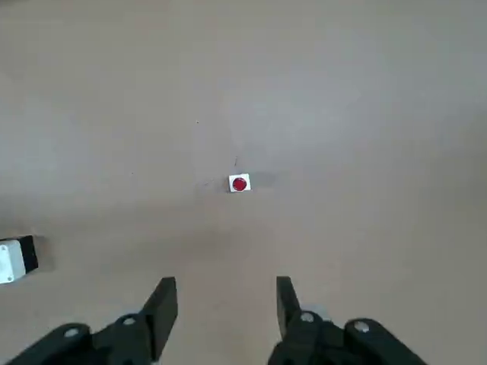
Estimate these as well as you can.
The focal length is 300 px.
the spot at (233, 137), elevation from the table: 0.000 m
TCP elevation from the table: 0.432 m
